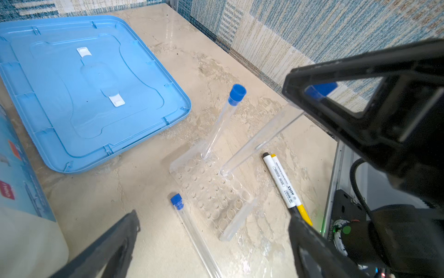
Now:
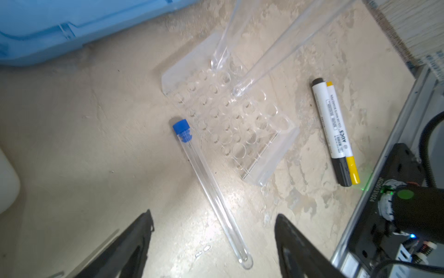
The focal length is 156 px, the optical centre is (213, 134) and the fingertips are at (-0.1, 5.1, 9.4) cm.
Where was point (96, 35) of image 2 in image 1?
[125, 149]
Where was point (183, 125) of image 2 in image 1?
[177, 198]
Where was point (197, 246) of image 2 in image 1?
out of view
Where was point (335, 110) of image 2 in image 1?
[280, 172]
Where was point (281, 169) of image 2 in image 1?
[251, 221]
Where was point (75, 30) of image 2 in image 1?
[113, 148]
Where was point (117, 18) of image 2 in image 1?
[137, 137]
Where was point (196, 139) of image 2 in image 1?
[187, 206]
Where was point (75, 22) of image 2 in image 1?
[113, 143]
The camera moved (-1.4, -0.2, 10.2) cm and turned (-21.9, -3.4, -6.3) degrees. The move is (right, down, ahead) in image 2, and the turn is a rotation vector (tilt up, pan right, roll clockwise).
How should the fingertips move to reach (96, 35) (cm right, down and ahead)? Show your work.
Match in image 1: (125, 149)
Lens distortion: small, but non-square pixels can throw off triangulation
Estimated depth ≈ 15.0 cm
Right of the camera ≈ -11.2 cm
Down from the camera ≈ -8.9 cm
Offset = (right, down, depth) - fingertips = (-11.2, -8.9, 15.0) - (-0.1, 5.1, 9.4) = (-11.1, -14.0, 5.6) cm
Between the fingers? no
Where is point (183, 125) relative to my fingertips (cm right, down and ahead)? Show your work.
Match in image 1: (177, 198)
Lens distortion: small
Without the rotation = (177, 198) rotated by (21.9, 3.4, 6.3) degrees = (186, 131)
Disparity in y = 131 - 125 = 6 px, too small to triangulate
Estimated depth ≈ 15.8 cm
Right of the camera = (x - centre x) × depth / focal length = (183 - 213) × 15.8 / 156 = -3.0 cm
Down from the camera = (y - centre y) × depth / focal length = (125 - 134) × 15.8 / 156 = -0.9 cm
Offset = (right, down, depth) - fingertips = (-3.0, -0.9, 15.8) - (-0.1, 5.1, 9.4) = (-2.9, -6.0, 6.4) cm
Between the fingers? no
